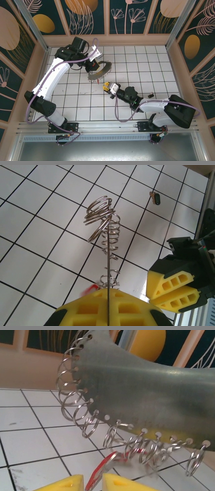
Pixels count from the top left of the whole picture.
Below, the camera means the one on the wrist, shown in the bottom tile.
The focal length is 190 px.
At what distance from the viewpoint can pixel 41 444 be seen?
0.391 metres

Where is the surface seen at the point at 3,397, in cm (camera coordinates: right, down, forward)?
(-28.7, -3.7, 49.8)

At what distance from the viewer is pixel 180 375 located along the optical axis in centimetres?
12.4

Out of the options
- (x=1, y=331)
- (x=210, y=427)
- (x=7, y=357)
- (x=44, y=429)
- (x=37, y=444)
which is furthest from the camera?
(x=7, y=357)

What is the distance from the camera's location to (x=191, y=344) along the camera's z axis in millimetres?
633

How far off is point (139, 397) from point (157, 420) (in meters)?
0.020

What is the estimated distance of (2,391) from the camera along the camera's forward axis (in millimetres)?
519

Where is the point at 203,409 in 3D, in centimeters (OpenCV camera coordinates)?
(5.7, -0.1, 12.0)

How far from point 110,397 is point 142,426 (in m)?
0.030

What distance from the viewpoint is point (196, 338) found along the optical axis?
0.620 m

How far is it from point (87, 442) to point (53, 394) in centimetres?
25.1

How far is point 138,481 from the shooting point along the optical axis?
0.400 m

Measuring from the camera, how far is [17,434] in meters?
0.389

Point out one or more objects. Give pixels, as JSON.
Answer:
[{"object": "red key", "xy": [104, 465]}, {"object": "keyring", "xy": [147, 451]}]

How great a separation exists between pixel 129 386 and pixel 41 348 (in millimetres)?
583

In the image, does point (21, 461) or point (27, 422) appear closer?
point (21, 461)

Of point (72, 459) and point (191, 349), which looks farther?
point (191, 349)

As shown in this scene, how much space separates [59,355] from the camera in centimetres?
68.3
